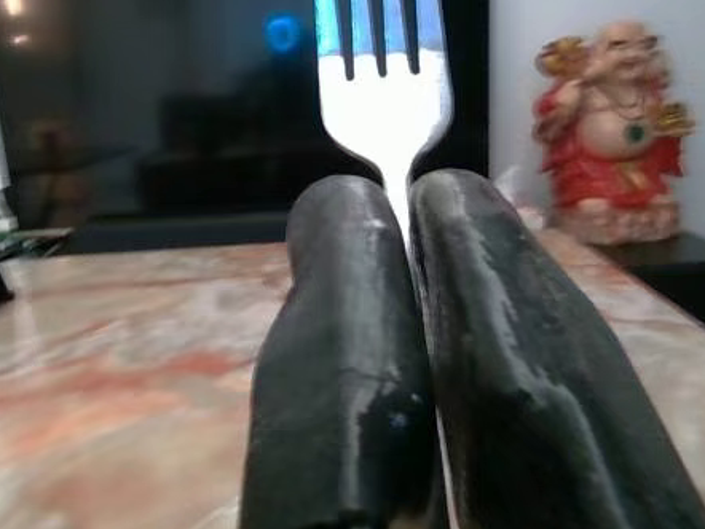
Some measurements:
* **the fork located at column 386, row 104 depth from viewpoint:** 0.109 meters
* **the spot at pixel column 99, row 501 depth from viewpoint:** 0.361 meters
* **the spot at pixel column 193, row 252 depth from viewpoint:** 0.853 meters
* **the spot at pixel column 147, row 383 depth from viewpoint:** 0.492 meters
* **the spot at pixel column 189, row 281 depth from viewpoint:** 0.732 meters
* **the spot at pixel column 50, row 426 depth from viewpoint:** 0.440 meters
